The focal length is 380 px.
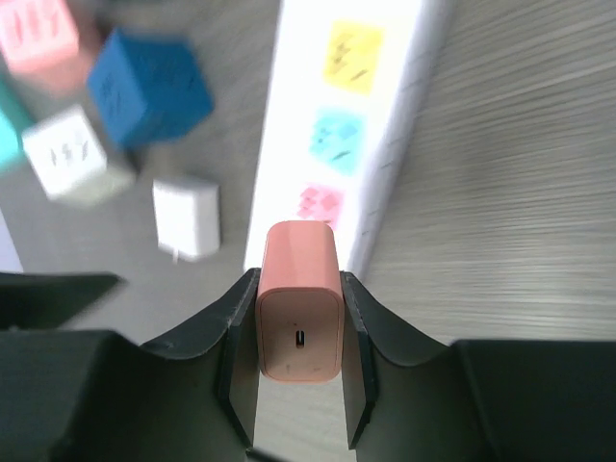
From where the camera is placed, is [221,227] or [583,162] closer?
[583,162]

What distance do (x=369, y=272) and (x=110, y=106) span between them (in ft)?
0.71

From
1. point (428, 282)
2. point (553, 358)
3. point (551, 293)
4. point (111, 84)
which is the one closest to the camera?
point (553, 358)

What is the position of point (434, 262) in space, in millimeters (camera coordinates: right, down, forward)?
(73, 18, 219)

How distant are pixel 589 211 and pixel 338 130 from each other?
0.12m

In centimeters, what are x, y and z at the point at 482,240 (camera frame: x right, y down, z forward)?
(9.2, 0.5, 20.0)

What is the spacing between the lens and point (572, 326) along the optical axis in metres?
0.19

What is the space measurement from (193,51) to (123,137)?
3.25 inches

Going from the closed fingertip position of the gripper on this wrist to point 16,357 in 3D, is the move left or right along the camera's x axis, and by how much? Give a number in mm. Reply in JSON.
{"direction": "left", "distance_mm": 23}

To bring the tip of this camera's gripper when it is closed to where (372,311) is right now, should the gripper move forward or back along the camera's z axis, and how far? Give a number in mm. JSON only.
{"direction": "back", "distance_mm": 53}

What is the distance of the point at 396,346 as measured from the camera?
72 millimetres

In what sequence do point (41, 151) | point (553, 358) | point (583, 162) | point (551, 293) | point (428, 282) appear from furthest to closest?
point (41, 151), point (428, 282), point (551, 293), point (583, 162), point (553, 358)

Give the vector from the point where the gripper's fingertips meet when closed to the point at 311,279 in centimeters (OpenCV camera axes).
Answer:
(0.3, -0.4, -4.5)

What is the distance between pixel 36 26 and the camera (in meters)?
0.29

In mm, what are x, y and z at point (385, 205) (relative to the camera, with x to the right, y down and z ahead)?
(46, -15, 227)

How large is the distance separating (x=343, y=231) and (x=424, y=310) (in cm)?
7.4

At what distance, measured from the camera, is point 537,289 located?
7.50 inches

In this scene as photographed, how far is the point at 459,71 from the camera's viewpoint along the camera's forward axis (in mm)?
184

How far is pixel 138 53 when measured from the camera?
0.24m

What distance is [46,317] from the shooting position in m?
0.23

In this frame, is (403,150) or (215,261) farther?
(215,261)

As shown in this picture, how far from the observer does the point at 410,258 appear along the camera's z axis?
0.23m

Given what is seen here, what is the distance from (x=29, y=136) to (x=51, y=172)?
0.04m

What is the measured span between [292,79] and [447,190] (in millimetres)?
104

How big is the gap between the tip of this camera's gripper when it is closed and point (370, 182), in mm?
72

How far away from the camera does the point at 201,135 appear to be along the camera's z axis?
0.31 m

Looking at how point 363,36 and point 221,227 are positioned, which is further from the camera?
point 221,227
